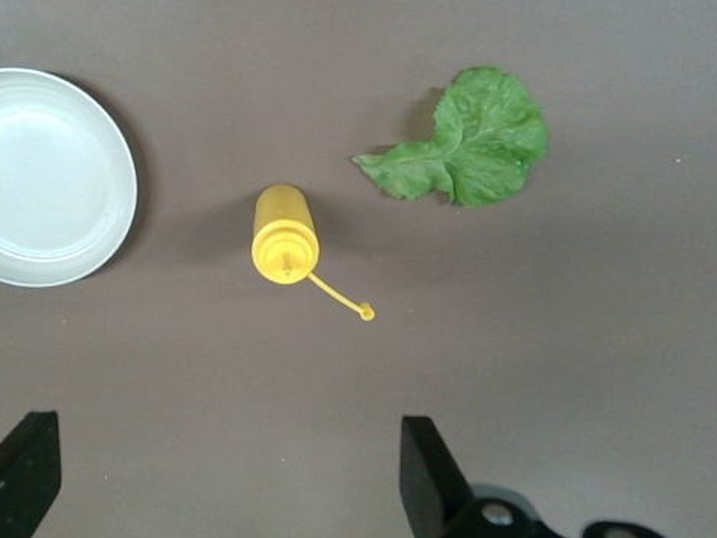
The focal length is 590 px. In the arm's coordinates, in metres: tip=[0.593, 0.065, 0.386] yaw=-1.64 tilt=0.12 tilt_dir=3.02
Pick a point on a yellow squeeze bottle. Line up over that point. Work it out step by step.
Yellow squeeze bottle: pixel (285, 235)
Where the gripper would land: (259, 183)
Error right in the picture ≈ 0.021 m
Error up in the picture ≈ -0.011 m
Picture right, in the arm's axes = (cos(yaw), sin(yaw)) = (cos(-1.64), sin(-1.64)) = (-0.069, -0.998)
Picture up, in the arm's axes = (-sin(yaw), cos(yaw)) = (0.998, -0.069)
Move = error right × picture right + error up × picture up = 0.021 × (-0.069, -0.998) + (-0.011) × (0.998, -0.069) = (-0.012, -0.020) m
Goal = tip + move = (0.593, 0.065) + (-0.012, -0.020) = (0.581, 0.045) m
Distance to move = √((-0.012)² + (-0.020)²) = 0.023 m
Already lined up (within 0.02 m)? 0.023 ≥ 0.02, so no
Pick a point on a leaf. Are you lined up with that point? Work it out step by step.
Leaf: pixel (482, 152)
Where the gripper would land: (259, 183)
Error right in the picture ≈ 0.201 m
Error up in the picture ≈ 0.028 m
Picture right, in the arm's axes = (cos(yaw), sin(yaw)) = (cos(-1.64), sin(-1.64)) = (-0.069, -0.998)
Picture up, in the arm's axes = (-sin(yaw), cos(yaw)) = (0.998, -0.069)
Move = error right × picture right + error up × picture up = 0.201 × (-0.069, -0.998) + 0.028 × (0.998, -0.069) = (0.014, -0.203) m
Goal = tip + move = (0.593, 0.065) + (0.014, -0.203) = (0.607, -0.138) m
Distance to move = √(0.014² + (-0.203)²) = 0.203 m
Lined up (within 0.02 m)? 0.203 ≥ 0.02, so no
